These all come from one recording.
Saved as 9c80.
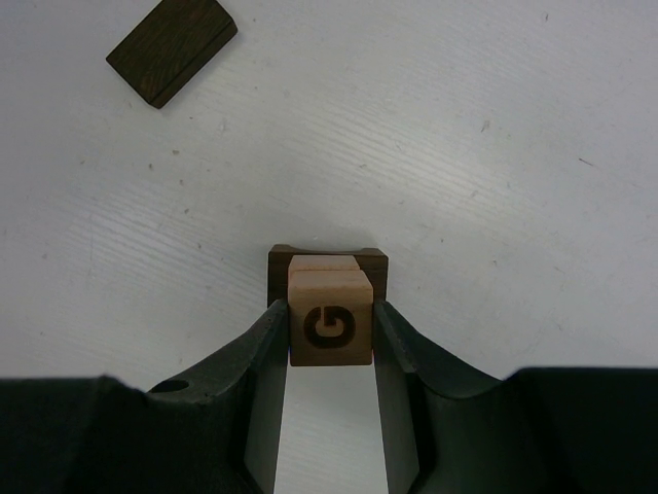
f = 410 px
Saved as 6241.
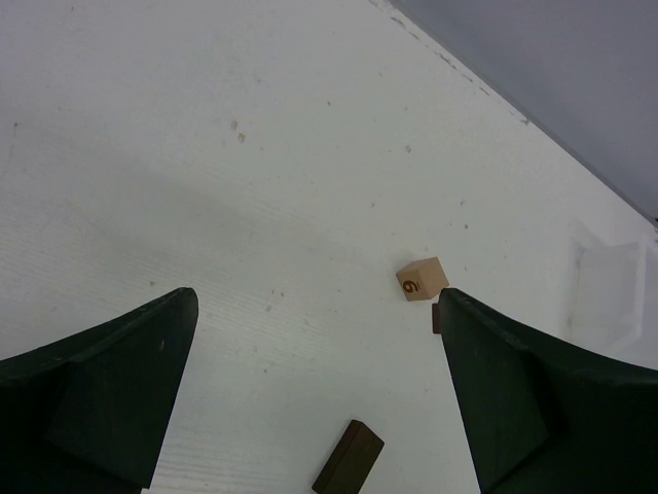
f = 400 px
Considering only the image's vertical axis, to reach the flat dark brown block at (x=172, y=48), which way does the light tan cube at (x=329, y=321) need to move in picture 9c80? up
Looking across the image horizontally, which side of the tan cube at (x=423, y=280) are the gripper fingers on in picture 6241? left
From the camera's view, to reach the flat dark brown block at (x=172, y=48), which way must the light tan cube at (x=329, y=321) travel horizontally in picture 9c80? left
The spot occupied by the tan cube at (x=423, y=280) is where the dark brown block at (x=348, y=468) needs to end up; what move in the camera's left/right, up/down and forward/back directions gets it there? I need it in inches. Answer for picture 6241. right: 2.7, up: 5.4 and forward: 2.2
